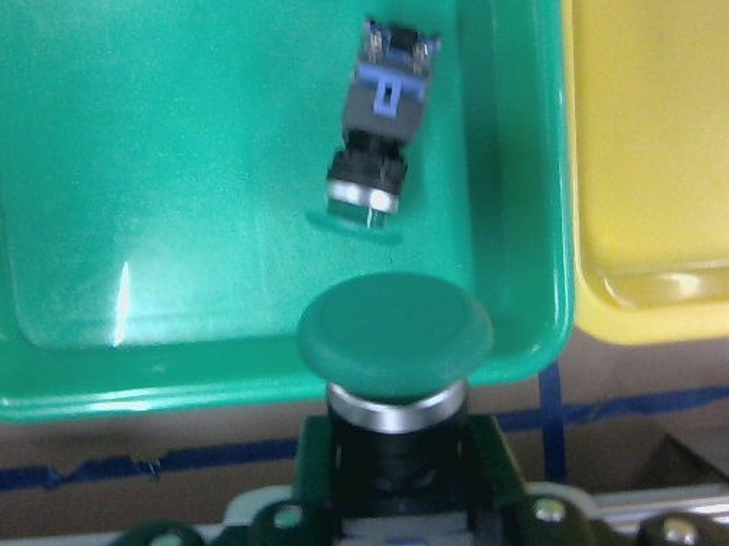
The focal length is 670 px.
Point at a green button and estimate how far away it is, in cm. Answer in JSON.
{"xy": [392, 337], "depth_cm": 13.7}
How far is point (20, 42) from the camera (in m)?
0.279
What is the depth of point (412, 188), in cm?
29.4
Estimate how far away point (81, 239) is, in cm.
28.7
